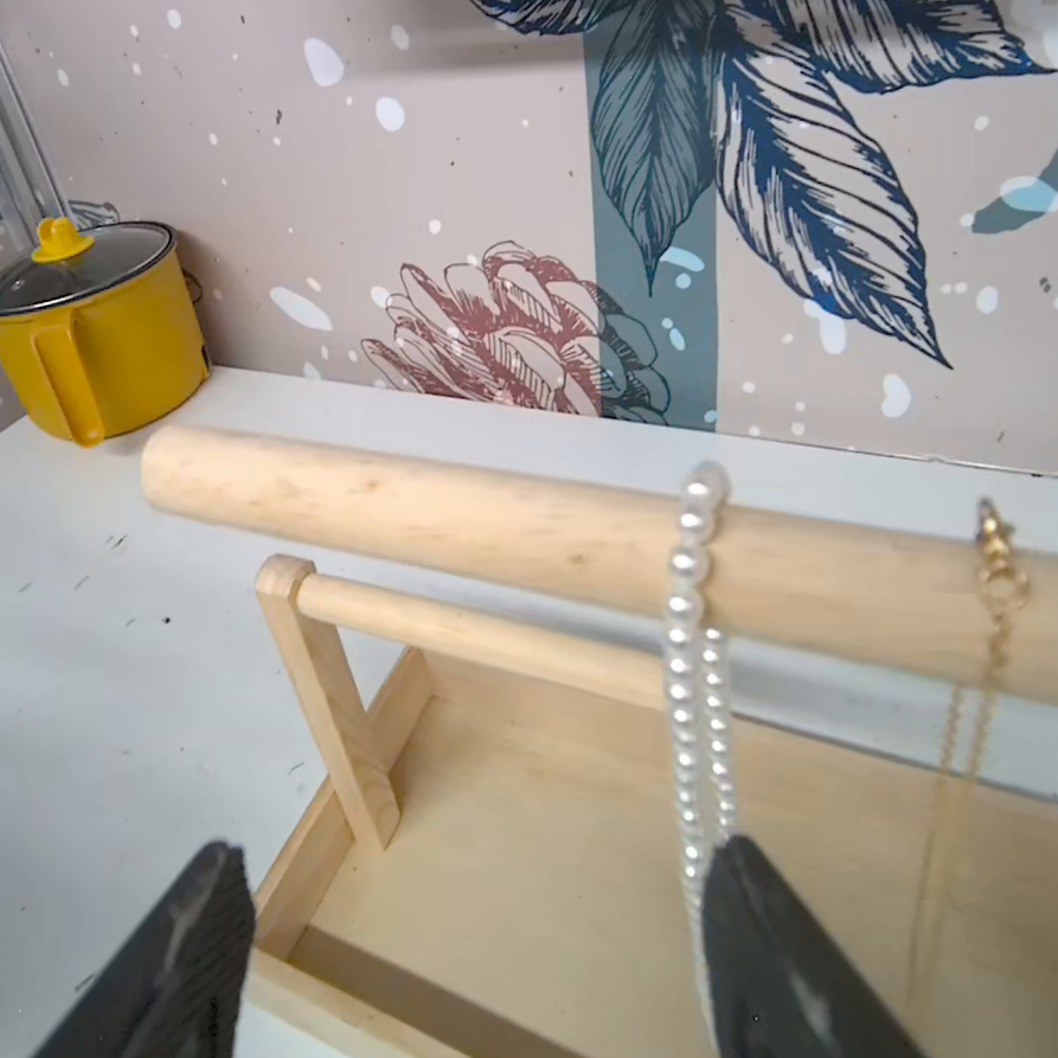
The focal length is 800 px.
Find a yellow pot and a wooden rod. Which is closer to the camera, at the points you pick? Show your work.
Yellow pot: pixel (83, 315), depth ≈ 60.1 cm
Wooden rod: pixel (833, 591), depth ≈ 10.9 cm
Compare the depths: 10.9 < 60.1
Closer: wooden rod
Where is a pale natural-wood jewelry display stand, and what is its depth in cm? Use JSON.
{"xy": [470, 942], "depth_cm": 31.3}
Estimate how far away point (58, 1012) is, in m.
0.317
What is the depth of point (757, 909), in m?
0.081
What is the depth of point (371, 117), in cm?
59.2
